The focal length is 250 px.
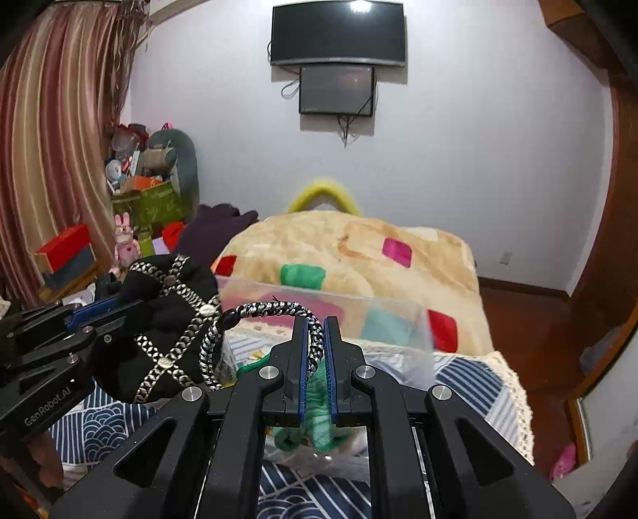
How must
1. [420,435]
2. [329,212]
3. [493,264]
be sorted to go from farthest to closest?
[493,264], [329,212], [420,435]

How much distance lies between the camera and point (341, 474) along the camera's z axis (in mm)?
131

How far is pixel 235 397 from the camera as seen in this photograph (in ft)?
0.219

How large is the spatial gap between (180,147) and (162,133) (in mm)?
236

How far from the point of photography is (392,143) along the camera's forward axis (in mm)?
1179

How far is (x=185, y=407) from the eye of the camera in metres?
0.059

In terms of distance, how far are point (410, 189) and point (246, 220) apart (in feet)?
3.167

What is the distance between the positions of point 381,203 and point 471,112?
2.606ft

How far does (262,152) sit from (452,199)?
1.169 meters

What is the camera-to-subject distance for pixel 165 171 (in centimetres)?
135.9

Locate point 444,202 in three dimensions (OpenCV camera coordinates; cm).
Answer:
(77.5, -36.3, 126.5)

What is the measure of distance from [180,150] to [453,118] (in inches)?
65.62

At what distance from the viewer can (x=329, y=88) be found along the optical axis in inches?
40.68

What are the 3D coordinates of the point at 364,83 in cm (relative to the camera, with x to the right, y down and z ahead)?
(26.6, -91.5, 98.0)

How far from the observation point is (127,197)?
1180 millimetres

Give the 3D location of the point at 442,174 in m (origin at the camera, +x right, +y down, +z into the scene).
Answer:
(0.736, -0.507, 1.187)

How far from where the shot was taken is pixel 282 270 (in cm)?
53.4

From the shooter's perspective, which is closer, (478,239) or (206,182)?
(478,239)

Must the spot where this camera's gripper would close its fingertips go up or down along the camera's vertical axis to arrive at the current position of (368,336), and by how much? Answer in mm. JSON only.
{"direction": "down", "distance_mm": 43}

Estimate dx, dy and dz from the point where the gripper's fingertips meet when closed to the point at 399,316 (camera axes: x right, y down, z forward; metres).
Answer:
(0.089, 0.017, 0.108)

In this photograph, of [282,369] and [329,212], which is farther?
[329,212]

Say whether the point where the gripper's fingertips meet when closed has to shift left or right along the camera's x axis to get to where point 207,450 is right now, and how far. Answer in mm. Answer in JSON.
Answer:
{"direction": "left", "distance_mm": 34}

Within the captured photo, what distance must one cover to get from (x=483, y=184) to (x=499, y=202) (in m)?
0.165

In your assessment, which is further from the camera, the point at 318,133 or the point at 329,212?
the point at 318,133

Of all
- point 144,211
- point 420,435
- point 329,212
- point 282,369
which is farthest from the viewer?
point 144,211

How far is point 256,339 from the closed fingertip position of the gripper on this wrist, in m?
0.173

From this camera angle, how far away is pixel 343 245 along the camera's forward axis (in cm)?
62.7
